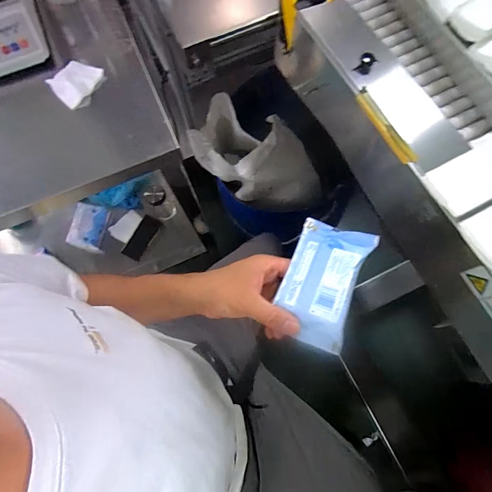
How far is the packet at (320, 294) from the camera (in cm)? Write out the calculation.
Edges: (341, 230), (301, 342)
Real span ≈ 13.4 cm
Span in the image = sqrt((341 - 301)^2 + (342 - 230)^2) = 119 px
Focal length ≈ 310 px
Distance = focal length * real span / span in the image = 310 * 13.4 / 119 = 34.9 cm
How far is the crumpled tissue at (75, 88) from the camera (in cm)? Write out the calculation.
Edges: (60, 101), (102, 68)
Real span ≈ 9.3 cm
Span in the image = sqrt((102 - 60)^2 + (101 - 68)^2) = 53 px
Distance = focal length * real span / span in the image = 310 * 9.3 / 53 = 54.4 cm
